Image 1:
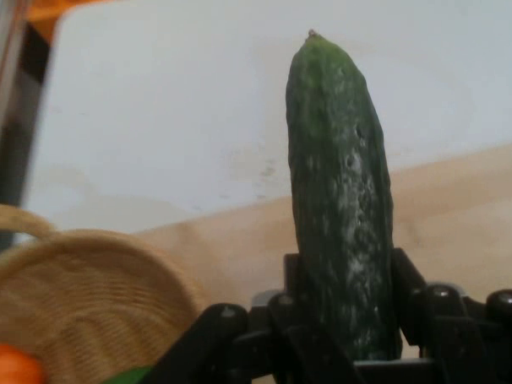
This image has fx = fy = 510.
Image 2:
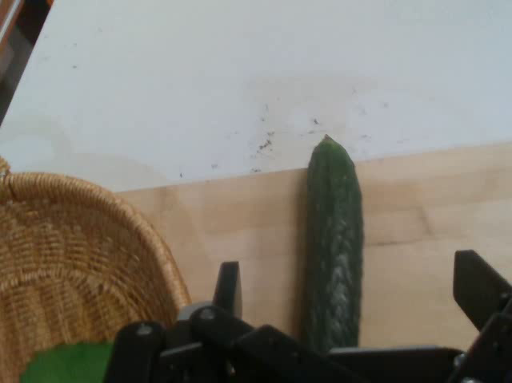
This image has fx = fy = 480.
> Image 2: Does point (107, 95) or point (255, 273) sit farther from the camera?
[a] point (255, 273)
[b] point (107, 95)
b
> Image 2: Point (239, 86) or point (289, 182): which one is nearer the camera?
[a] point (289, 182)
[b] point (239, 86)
a
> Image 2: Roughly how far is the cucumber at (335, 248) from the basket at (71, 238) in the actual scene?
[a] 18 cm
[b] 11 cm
a
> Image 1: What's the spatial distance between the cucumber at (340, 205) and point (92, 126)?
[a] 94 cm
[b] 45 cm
b
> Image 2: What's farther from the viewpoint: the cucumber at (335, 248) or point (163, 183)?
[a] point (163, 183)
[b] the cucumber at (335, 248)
a
